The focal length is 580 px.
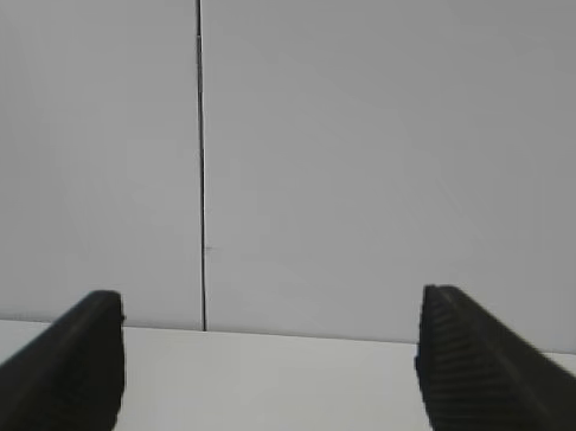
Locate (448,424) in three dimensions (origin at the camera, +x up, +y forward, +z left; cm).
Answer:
(-3.8, 10.7, -2.9)

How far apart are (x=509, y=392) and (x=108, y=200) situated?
0.458 m

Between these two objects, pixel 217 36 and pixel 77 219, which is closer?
pixel 217 36

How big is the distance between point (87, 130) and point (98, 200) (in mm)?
63

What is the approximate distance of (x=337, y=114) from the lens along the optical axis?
1.504 ft

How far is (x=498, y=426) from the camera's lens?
0.087 m

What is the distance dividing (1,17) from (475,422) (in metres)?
0.458

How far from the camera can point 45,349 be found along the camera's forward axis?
0.092 m

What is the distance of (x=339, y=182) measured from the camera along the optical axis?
48.4 cm

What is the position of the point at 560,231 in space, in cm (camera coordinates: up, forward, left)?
(-1.3, 49.5, -22.9)

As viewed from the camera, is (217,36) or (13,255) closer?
(217,36)

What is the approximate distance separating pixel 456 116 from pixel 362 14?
4.27 inches

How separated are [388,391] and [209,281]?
0.603ft

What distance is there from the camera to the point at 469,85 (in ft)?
1.462

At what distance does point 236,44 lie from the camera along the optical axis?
0.438 meters

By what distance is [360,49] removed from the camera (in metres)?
0.436

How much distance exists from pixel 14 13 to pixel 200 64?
0.465 ft

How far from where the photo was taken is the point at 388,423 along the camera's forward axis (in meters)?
0.458

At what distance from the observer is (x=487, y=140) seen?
0.464 meters

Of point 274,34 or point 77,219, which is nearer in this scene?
point 274,34

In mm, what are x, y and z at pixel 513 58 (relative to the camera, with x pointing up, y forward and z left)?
(117, 436, -167)
